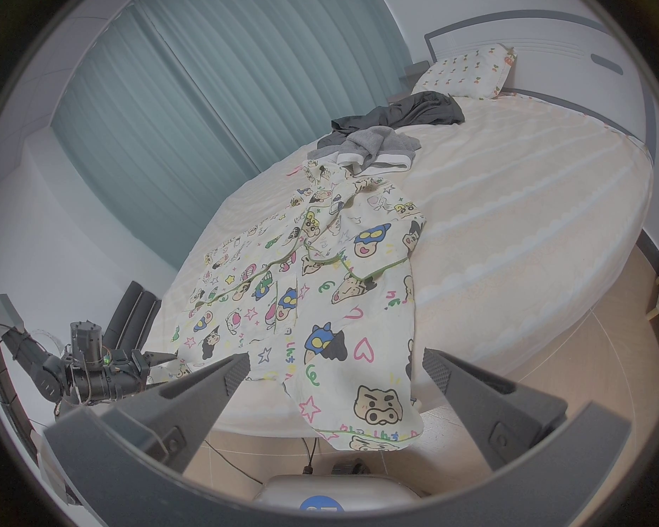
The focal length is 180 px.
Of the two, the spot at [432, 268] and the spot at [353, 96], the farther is the spot at [353, 96].
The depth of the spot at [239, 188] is 131.7 centimetres.
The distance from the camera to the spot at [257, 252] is 39.9 centimetres.
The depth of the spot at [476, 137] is 30.6 centimetres.
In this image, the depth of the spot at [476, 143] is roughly 29.4 centimetres.
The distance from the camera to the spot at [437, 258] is 19.0 centimetres.
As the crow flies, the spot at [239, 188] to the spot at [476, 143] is 150.7 centimetres.
